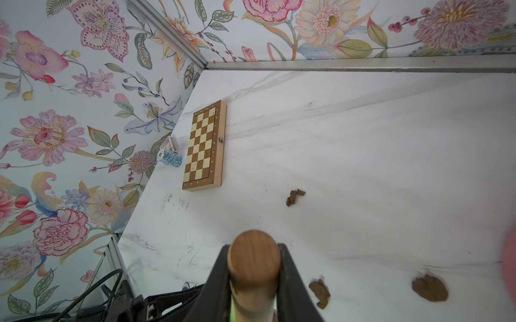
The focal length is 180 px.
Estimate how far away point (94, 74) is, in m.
0.553
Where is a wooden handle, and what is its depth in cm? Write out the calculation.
Pixel: (253, 254)
Endpoints: (230, 275), (278, 275)
Apparent size = 278 - 230 = 48 px
Physical size ≈ 1.8 cm
Distance from the camera = focal length · physical size / apparent size = 180 · 1.8 / 48 = 6.8 cm
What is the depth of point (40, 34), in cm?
46.2
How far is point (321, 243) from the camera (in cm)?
29.9
